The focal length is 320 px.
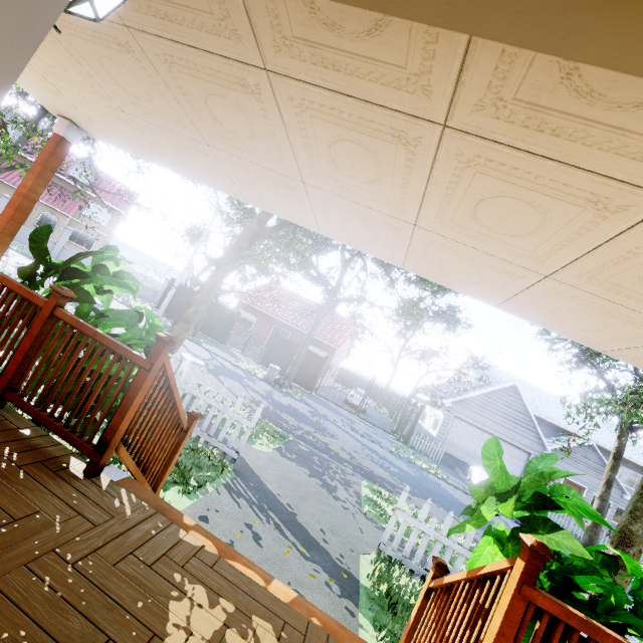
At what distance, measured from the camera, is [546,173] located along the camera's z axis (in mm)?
1501

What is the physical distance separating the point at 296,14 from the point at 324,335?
84.8 feet

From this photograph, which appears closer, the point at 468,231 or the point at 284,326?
the point at 468,231

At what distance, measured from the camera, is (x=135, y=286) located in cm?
428

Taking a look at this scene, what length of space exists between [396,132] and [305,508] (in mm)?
5780

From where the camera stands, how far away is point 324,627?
217 cm

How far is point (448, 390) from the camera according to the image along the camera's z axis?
27656 mm

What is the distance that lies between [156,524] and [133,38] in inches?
126

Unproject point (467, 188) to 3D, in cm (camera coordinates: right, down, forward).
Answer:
(84, -76, 184)

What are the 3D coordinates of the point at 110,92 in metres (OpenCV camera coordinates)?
(-1.89, -2.05, 2.88)

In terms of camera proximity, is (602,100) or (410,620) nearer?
(602,100)

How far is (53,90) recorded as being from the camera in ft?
11.4

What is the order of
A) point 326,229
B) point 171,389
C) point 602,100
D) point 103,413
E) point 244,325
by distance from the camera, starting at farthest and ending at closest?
point 244,325, point 326,229, point 171,389, point 103,413, point 602,100

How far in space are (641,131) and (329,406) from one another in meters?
19.2

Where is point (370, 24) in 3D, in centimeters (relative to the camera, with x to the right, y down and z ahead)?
(19, -116, 125)

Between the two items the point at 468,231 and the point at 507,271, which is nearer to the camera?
the point at 468,231

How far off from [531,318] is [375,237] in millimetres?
1692

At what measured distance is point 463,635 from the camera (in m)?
2.21

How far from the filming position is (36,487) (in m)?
2.06

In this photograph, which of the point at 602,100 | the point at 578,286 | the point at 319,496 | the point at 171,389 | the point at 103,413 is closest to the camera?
the point at 602,100

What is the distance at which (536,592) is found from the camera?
1855mm

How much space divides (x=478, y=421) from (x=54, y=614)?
23244 millimetres

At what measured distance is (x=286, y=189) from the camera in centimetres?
299
